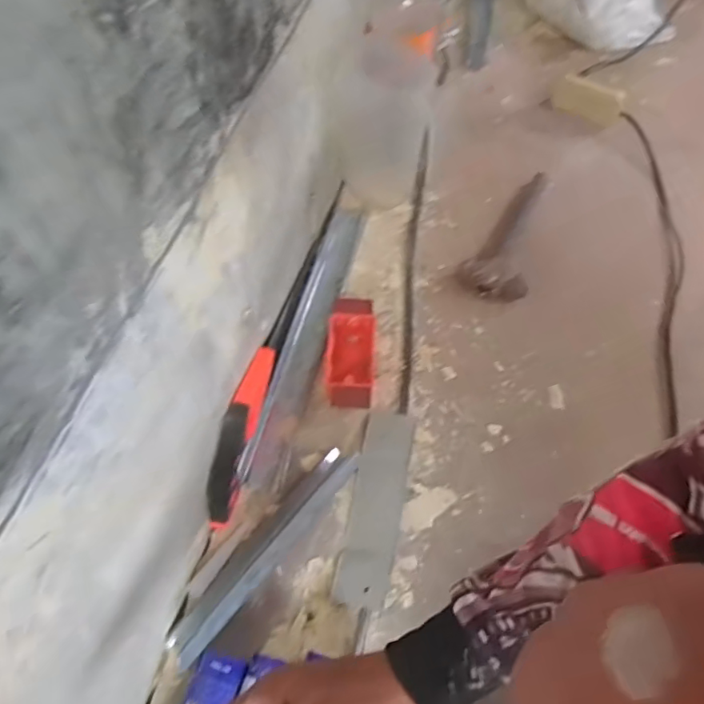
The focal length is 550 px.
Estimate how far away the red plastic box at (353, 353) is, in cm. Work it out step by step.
Edge pixels: (351, 298), (347, 408)
Physical size ≈ 13.7 cm
Size in pixels = √((351 − 347)² + (408 − 298)²) = 110 px
Depth = focal length × physical size ÷ size in pixels = 550 × 13.7 ÷ 110 = 68.5 cm
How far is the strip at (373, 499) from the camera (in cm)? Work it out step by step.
Edge pixels: (394, 413), (356, 610)
Physical size ≈ 21.9 cm
Size in pixels = √((394 − 356)² + (610 − 413)²) = 201 px
Depth = focal length × physical size ÷ size in pixels = 550 × 21.9 ÷ 201 = 59.9 cm
